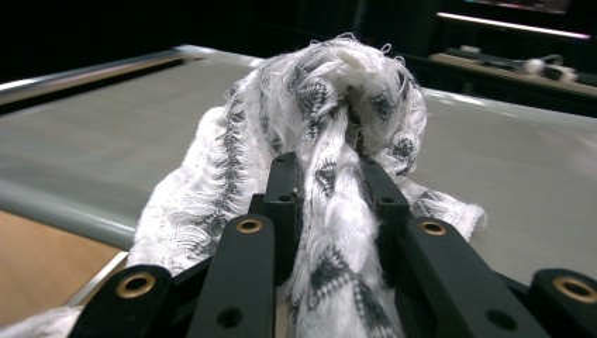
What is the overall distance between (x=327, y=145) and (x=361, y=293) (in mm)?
46

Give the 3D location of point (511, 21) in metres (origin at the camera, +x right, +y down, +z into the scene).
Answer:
(0.913, -0.631, 1.289)

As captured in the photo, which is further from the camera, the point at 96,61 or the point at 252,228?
the point at 96,61

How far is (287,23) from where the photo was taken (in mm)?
1390

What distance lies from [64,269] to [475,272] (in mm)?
356

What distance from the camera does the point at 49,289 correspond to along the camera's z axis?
27.2 cm

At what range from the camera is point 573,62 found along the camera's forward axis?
1.260 meters

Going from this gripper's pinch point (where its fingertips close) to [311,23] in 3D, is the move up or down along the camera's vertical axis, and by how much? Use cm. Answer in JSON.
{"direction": "up", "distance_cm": 70.7}

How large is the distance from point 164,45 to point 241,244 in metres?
1.366

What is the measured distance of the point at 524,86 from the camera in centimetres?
106.0

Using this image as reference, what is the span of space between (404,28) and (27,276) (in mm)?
1714

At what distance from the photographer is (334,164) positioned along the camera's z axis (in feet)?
0.310

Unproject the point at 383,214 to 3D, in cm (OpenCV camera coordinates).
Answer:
(2.2, 1.2, 7.9)

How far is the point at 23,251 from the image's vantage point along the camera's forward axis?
0.303 meters

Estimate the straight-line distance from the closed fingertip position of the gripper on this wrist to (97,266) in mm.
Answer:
291

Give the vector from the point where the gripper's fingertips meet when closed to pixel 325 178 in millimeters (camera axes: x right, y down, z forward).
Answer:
(0, -6, -21)

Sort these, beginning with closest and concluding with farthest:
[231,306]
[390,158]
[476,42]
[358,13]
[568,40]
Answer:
[231,306], [390,158], [568,40], [476,42], [358,13]

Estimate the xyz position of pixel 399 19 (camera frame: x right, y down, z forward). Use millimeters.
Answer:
(533, -789, 1587)

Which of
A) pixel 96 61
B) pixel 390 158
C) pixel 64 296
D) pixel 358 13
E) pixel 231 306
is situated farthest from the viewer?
pixel 358 13

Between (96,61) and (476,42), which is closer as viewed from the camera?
(96,61)

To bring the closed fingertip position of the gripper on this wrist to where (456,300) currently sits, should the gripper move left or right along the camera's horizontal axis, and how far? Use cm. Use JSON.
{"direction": "right", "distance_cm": 1.9}

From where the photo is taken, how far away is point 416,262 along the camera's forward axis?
0.222 feet

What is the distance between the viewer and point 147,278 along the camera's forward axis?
2.40 inches

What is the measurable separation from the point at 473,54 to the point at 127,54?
4.538 ft

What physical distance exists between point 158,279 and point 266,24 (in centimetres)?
153.2

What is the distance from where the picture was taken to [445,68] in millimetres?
1113

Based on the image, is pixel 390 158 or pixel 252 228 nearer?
pixel 252 228
